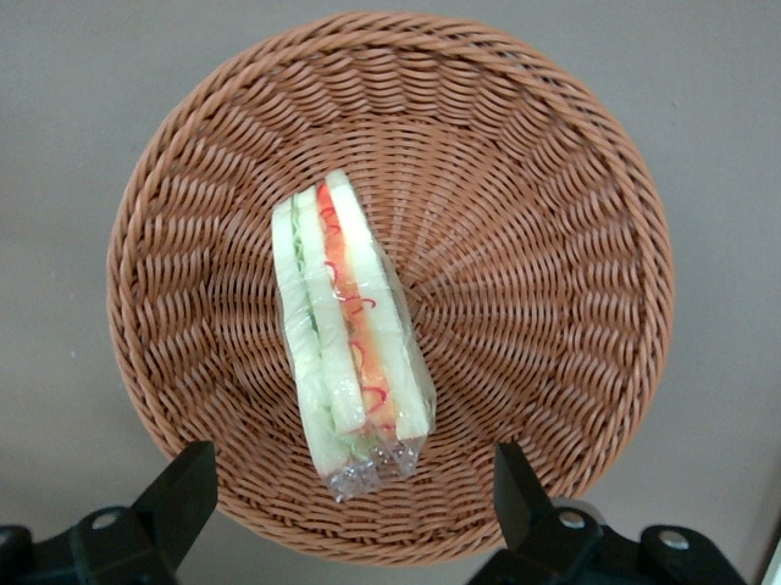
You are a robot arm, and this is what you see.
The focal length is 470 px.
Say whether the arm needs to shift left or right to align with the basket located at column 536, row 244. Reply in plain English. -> Going by the photo, right.
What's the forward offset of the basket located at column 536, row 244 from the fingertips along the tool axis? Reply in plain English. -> About 0.124 m, forward only.
